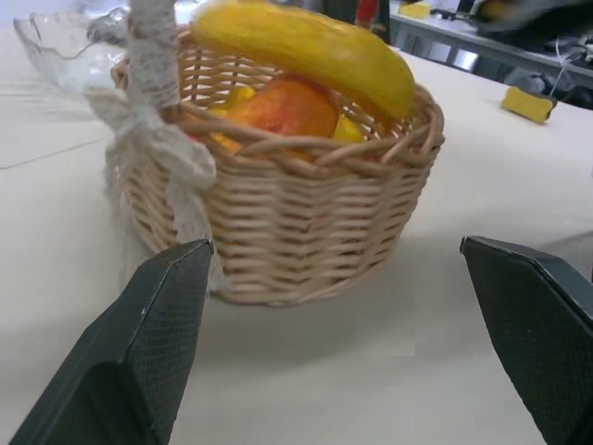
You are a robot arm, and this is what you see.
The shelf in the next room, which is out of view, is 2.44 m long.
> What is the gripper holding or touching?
The gripper isn't holding anything, as its two fingers are apart with nothing between them.
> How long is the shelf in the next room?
2.44 m
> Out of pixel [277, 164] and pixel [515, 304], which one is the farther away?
Pixel [277, 164]
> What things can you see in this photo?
There is a wicker basket of fruit with a ribbon on its handle, a clear glass dish, a pale tabletop and two dark gripper fingers.
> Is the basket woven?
Yes, the basket has a woven wicker texture.
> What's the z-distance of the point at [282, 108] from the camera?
21.3 cm
